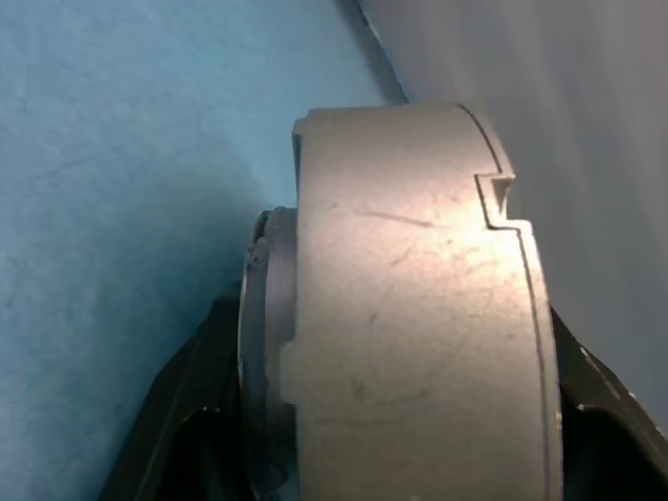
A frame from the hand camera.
Camera distance of the motor housing at pixel x=408, y=316 (m)? Tell me briefly.
About 0.058 meters.
Camera distance of pixel x=92, y=147 (m)? Tell me briefly.
About 0.102 meters.
Camera distance of pixel x=253, y=314 (m)? Tell me briefly.
About 0.069 meters.
Camera distance of pixel x=495, y=470 (m)? Tell me briefly.
About 0.055 meters.
Camera distance of pixel x=109, y=436 (m)? Tell me briefly.
About 0.074 meters.
Camera distance of pixel x=412, y=374 (m)? Tell me briefly.
About 0.056 meters.
Is pixel x=331, y=241 nearer the camera than pixel x=56, y=123, or is it the reverse? Answer in a sentence.
Pixel x=331, y=241 sits closer.
Distance from the motor housing at pixel x=408, y=316 to pixel x=92, y=147 (m)? Tell me briefly.
Around 0.089 meters.
